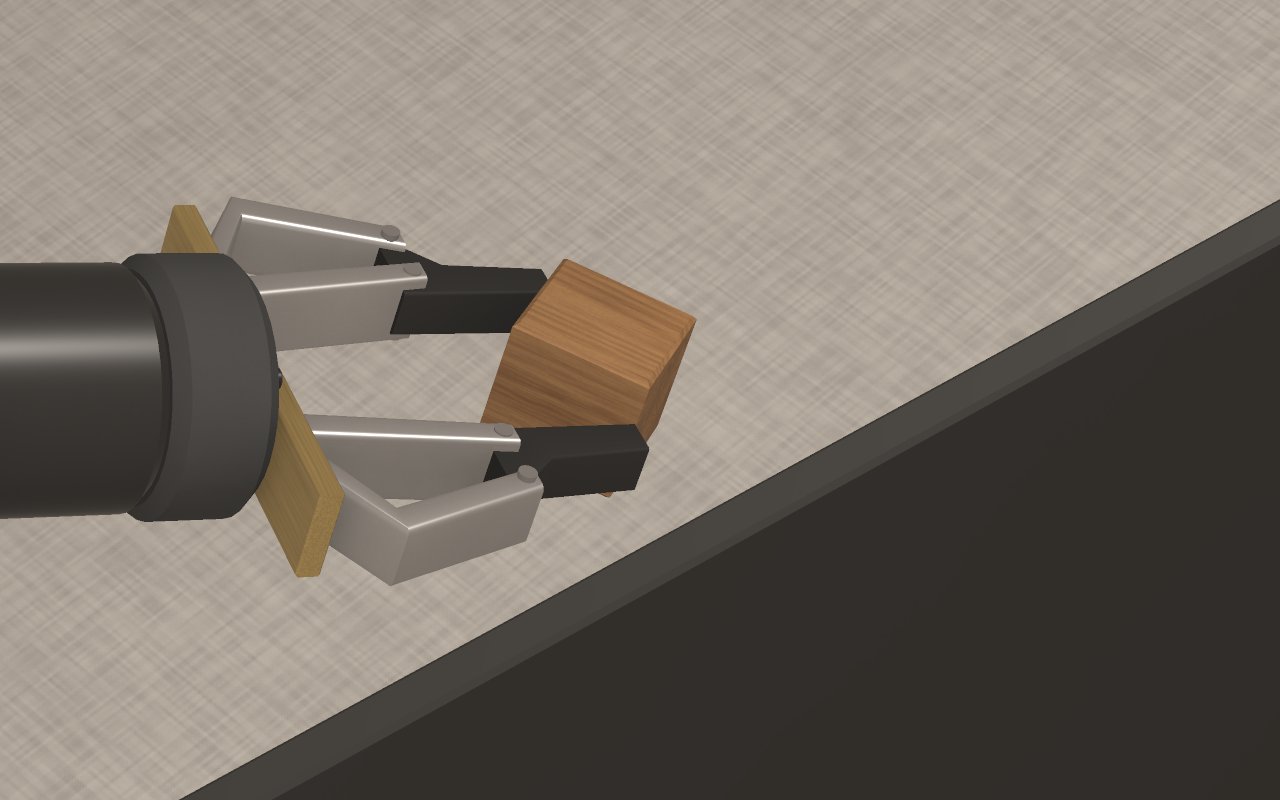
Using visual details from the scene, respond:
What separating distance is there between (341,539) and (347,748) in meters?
0.282

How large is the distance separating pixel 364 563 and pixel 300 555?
0.015m

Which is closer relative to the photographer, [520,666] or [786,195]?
[520,666]

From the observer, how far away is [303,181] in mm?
1393

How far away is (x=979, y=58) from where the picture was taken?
143.8 cm

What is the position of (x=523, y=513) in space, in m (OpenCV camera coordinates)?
(-0.026, 0.025, 0.927)

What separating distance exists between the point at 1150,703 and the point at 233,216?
0.932 feet

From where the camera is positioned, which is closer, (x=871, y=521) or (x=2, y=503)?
(x=871, y=521)

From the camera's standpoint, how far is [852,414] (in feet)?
4.363

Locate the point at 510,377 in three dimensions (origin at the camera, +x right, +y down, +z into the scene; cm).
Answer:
(-3.0, -0.5, 96.5)

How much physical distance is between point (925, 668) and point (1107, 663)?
57mm

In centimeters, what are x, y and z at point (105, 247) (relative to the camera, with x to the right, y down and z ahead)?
(-17.7, -5.0, 137.1)

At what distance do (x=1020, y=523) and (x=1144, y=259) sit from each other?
675 millimetres

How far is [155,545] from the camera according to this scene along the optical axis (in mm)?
1289

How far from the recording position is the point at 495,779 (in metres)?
0.662

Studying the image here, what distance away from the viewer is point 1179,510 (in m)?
0.747

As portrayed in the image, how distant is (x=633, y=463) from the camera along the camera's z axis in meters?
0.954

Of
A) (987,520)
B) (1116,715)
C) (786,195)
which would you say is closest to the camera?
(987,520)

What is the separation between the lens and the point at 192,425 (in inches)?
35.49

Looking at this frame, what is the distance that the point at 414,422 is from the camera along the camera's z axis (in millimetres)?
930

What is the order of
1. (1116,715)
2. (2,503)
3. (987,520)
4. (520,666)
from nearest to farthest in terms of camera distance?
(520,666)
(987,520)
(1116,715)
(2,503)

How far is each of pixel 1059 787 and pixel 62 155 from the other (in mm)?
683
